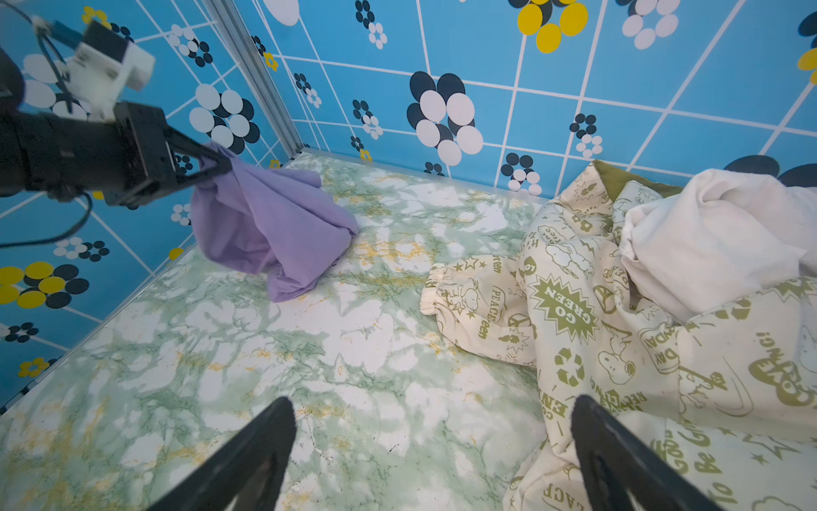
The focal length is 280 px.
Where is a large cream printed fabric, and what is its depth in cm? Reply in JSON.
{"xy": [707, 386], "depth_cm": 23.1}
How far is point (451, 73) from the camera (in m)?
0.49
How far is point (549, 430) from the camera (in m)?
0.26
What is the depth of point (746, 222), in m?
0.26
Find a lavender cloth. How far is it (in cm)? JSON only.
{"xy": [270, 224], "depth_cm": 40.3}
